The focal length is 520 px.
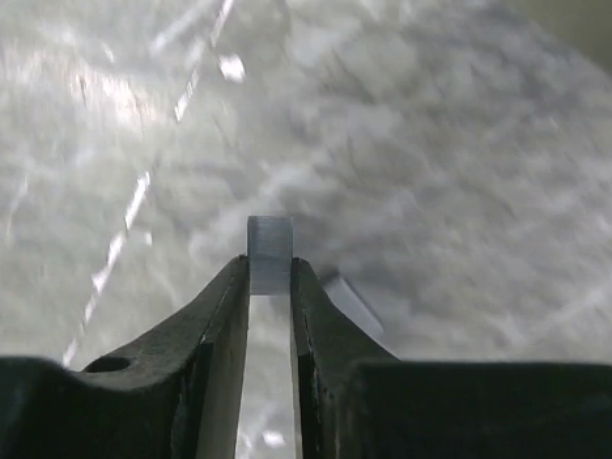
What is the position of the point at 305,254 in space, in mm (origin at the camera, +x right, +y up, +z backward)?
(0, -8, -171)

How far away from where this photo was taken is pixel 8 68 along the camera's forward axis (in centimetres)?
14.1

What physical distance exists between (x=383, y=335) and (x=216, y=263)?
0.214 feet

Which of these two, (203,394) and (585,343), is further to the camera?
(585,343)

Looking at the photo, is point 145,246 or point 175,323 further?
point 145,246

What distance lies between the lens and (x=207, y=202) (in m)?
0.162

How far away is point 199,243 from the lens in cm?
16.8

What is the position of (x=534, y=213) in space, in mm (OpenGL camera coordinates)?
(74, 5, -169)

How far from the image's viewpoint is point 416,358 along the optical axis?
7.59 inches

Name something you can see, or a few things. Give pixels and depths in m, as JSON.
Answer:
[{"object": "table", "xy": [16, 92], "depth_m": 0.144}]

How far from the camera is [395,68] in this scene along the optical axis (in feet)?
0.482

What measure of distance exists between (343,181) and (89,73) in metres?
0.081

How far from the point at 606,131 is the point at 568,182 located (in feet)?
0.061

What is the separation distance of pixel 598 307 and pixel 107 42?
18.4 centimetres

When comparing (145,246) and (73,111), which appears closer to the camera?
(73,111)

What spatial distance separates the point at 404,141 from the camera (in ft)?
0.513

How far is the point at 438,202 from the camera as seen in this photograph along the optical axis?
166 millimetres

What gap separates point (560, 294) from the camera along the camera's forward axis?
0.183 meters
